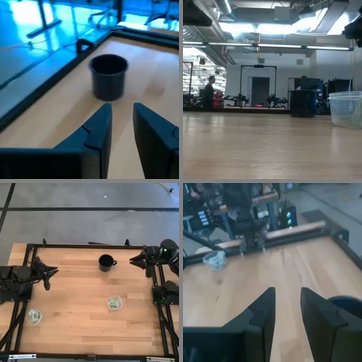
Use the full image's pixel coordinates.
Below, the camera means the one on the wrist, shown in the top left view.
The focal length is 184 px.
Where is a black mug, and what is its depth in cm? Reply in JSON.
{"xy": [108, 76], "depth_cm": 43.2}
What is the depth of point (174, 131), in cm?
6.9
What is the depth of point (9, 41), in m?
2.565
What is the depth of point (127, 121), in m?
0.433
